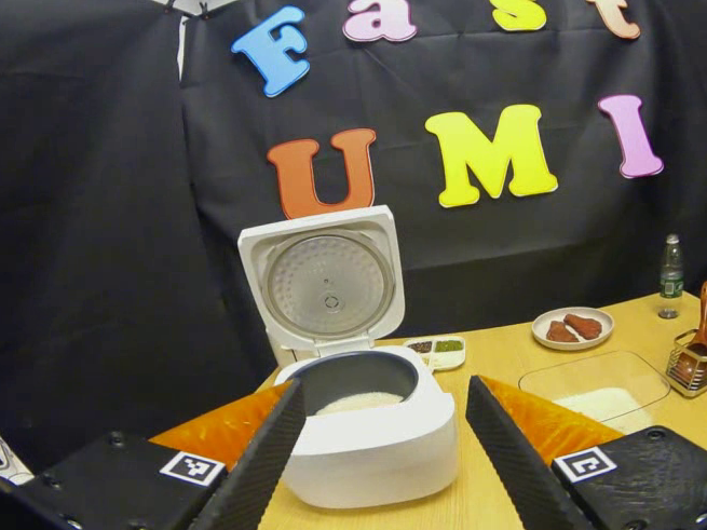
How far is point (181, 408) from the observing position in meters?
0.82

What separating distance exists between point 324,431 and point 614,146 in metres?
1.08

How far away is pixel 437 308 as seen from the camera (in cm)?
97.1

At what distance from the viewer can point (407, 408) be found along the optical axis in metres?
0.31

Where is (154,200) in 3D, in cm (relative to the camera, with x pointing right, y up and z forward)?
(-56.1, 18.8, 83.3)

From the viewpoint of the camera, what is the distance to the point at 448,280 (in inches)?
37.40

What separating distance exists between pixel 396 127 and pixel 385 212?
548 millimetres

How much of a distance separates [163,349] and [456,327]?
32.89 inches

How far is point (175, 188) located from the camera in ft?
2.94

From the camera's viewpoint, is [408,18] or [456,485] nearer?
[456,485]

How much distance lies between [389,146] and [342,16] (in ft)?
1.74

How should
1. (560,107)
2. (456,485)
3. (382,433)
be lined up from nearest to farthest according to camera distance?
(382,433)
(456,485)
(560,107)

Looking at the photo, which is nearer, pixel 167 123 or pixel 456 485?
pixel 456 485

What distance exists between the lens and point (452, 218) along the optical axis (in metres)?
0.93

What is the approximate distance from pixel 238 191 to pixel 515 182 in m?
0.81

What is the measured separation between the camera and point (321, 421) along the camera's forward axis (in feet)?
1.03

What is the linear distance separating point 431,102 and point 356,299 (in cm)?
70.4

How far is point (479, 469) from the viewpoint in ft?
1.22

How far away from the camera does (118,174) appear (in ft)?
2.36

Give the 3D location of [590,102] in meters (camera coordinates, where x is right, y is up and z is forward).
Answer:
(0.707, 0.551, 0.744)

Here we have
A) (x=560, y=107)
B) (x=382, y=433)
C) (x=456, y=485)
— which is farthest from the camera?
(x=560, y=107)

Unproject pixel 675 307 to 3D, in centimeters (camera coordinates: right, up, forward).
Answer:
(75.8, -14.2, 55.1)

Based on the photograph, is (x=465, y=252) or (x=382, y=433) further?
(x=465, y=252)
